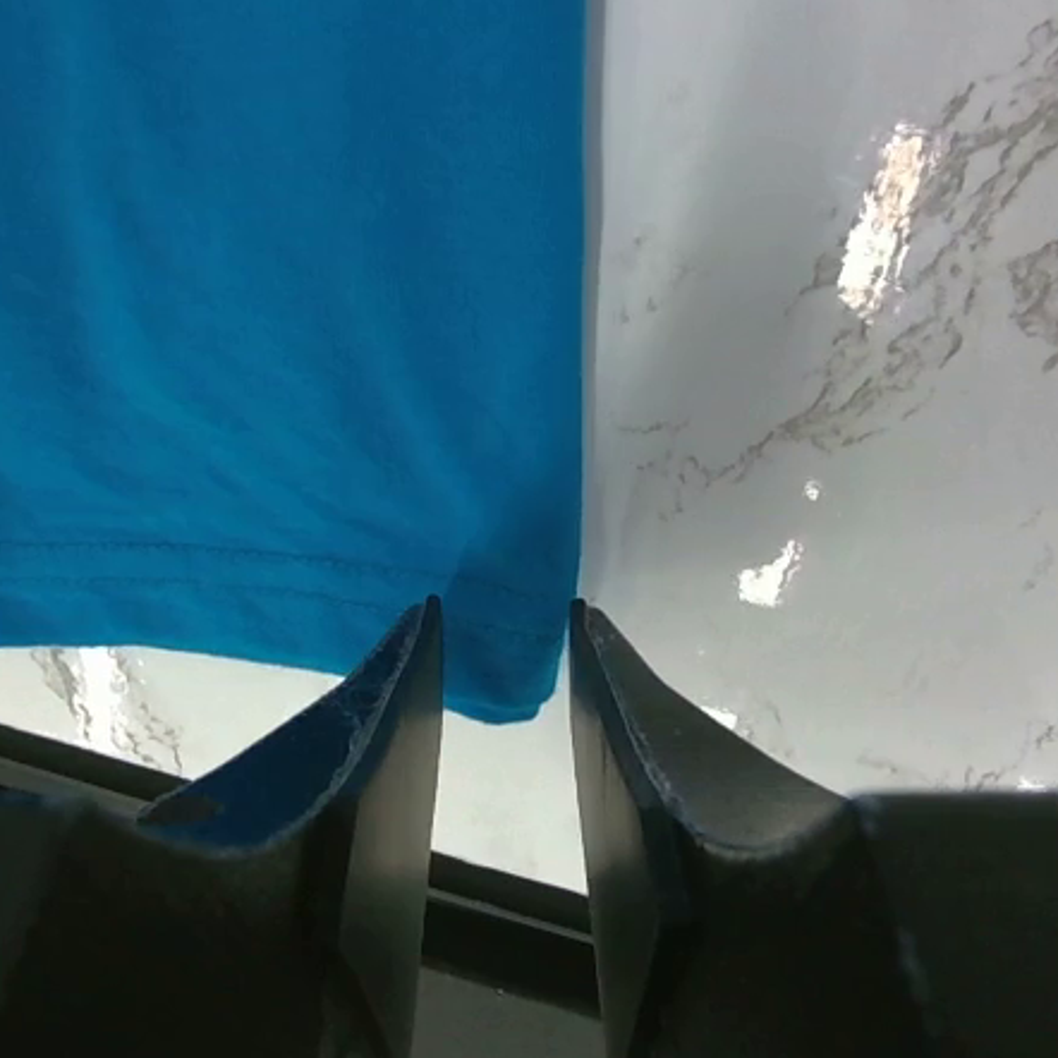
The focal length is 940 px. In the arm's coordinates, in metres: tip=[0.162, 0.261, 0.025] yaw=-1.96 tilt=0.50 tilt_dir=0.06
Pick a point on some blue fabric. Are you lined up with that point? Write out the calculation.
Blue fabric: pixel (171, 230)
Spot straight below the gripper: (523, 581)
Gap right in the image ≈ -0.058 m
Gap up in the image ≈ 0.059 m
Image right, in the arm's axes = (cos(yaw), sin(yaw)) = (cos(-1.96), sin(-1.96)) = (-0.379, -0.925)
Image up, in the arm's axes = (-sin(yaw), cos(yaw)) = (0.925, -0.379)
Move = gap right * image right + gap up * image up = -0.058 * (-0.379, -0.925) + 0.059 * (0.925, -0.379) = (0.077, 0.031) m
Target = tip + move = (0.162, 0.261) + (0.077, 0.031) = (0.239, 0.292) m
Distance to move = sqrt(0.077^2 + 0.031^2) = 0.083 m
Lined up (within 0.02 m)? 0.083 >= 0.02, so no
